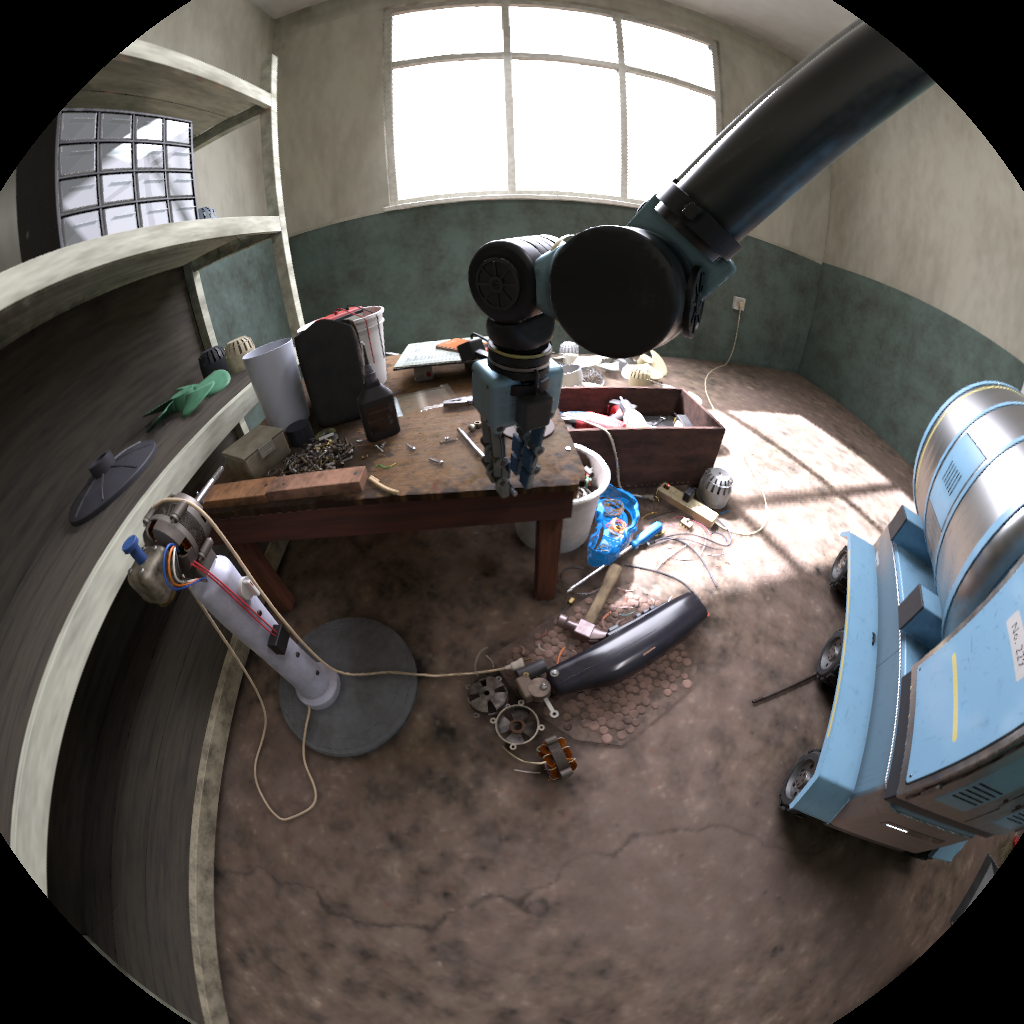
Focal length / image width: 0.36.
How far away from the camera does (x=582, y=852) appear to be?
378 mm

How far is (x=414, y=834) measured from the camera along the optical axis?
0.402 metres

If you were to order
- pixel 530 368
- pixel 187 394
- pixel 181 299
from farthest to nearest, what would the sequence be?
pixel 181 299 → pixel 187 394 → pixel 530 368

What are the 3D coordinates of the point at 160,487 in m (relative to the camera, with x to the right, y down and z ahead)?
(-0.605, -0.042, 0.418)

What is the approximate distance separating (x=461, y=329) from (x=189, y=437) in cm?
155.1

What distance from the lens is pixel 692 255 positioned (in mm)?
193

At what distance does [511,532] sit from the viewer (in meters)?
0.899

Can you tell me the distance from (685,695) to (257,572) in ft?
2.881

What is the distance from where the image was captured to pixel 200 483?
0.919m

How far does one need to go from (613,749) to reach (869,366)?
2551mm

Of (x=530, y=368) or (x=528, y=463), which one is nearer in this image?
(x=530, y=368)

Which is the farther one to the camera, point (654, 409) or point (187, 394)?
point (654, 409)

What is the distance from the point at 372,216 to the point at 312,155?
532 mm

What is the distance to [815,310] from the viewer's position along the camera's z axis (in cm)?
165.2

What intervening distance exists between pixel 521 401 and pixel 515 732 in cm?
51.1

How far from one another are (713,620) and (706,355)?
1.946 meters

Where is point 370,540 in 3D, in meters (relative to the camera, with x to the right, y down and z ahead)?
(-0.365, 0.073, 0.889)

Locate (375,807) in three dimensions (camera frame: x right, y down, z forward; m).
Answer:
(-0.225, 0.487, 0.431)

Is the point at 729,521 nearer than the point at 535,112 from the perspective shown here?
Yes

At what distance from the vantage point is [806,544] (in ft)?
2.681

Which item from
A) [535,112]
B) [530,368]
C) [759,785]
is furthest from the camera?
[535,112]

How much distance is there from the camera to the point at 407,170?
1.194 meters

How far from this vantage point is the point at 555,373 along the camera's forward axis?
13.73 inches
